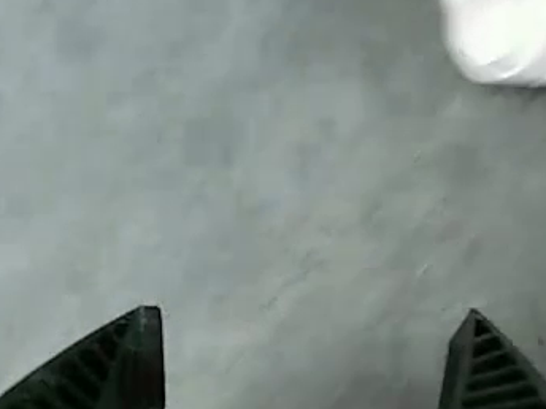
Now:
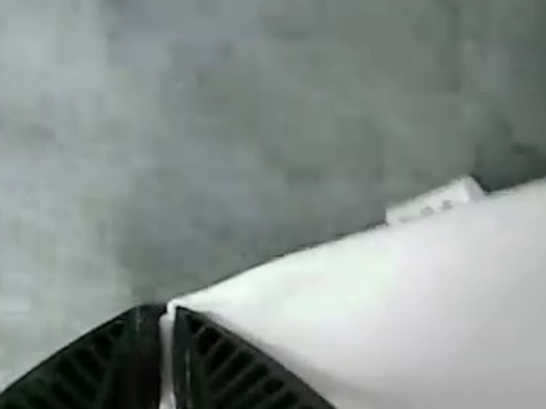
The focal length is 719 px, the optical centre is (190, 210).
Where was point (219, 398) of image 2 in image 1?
on the gripper
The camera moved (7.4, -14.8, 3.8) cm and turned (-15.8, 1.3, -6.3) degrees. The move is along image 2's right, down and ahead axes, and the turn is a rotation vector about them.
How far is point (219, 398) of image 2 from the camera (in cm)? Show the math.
In image 1: it moves with the camera, so can't triangulate
Estimated depth ≈ 10.2 cm
